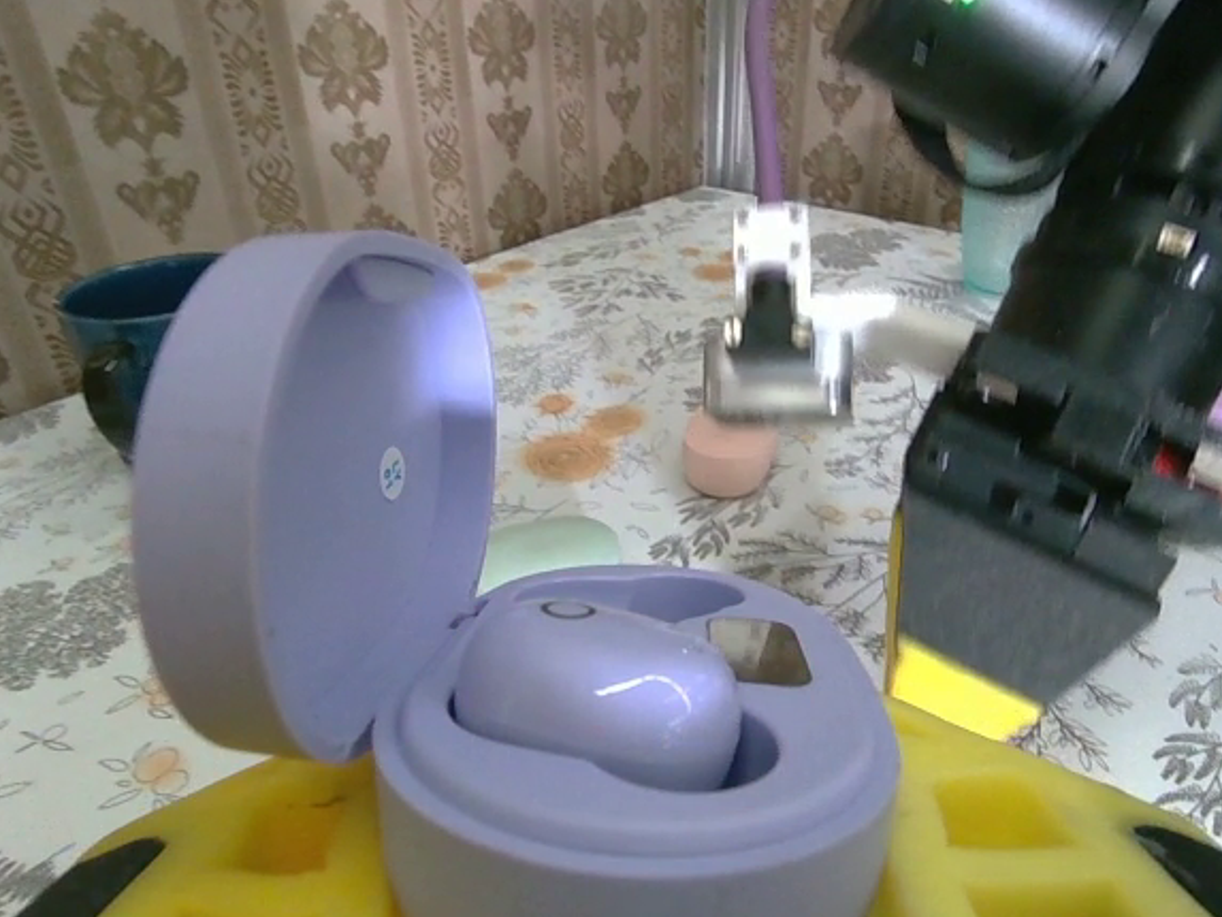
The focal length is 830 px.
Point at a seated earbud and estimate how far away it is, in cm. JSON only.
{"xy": [615, 689], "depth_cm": 5.5}
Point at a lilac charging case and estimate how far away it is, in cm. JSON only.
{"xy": [316, 444], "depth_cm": 6.9}
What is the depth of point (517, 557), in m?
0.308
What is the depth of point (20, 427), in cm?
44.7
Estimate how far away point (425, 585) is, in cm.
9.0
